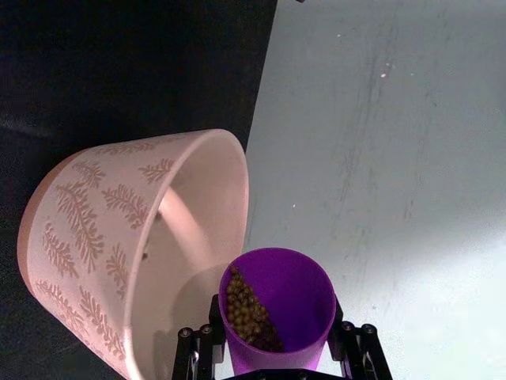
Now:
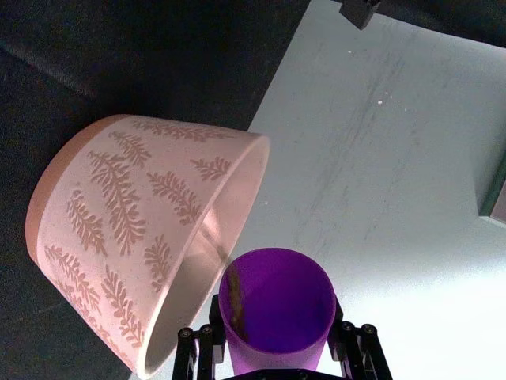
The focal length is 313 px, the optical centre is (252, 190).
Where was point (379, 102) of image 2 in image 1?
[383, 75]
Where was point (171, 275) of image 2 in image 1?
[131, 279]
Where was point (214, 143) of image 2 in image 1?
[161, 147]
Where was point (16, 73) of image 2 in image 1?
out of view
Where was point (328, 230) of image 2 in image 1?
[364, 218]
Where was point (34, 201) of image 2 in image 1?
[19, 244]
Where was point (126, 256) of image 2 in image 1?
[93, 273]
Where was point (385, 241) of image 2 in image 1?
[427, 215]
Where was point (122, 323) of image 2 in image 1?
[105, 338]
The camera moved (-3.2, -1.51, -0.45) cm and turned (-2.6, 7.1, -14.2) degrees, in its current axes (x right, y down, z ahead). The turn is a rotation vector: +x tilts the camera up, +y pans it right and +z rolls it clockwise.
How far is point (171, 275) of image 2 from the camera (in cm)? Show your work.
Match in image 1: (131, 279)
Lens distortion: small
Without the rotation = (131, 279) rotated by (2.6, -7.1, 14.2) degrees = (68, 230)
Parallax in x = 68 - 171 = -103 px
Pixels from centre = 68 - 252 = -184 px
Depth = (focal length * move right - pixels from centre * move ahead) / parallax = (313 * (-3.2) - (-184) * (-0.45)) / (-103) = (-1001.6 - 82.8) / (-103) = -1084.4 / (-103) = 10.5 cm
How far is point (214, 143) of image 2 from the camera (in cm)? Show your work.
Match in image 1: (161, 147)
Lens distortion: small
Without the rotation = (161, 147) rotated by (2.6, -7.1, 14.2) degrees = (133, 103)
Parallax in x = 133 - 214 = -81 px
Pixels from centre = 133 - 252 = -119 px
Depth = (focal length * move right - pixels from centre * move ahead) / parallax = (313 * (-3.2) - (-119) * (-0.45)) / (-81) = (-1001.6 - 53.55) / (-81) = -1055.15 / (-81) = 13.0 cm
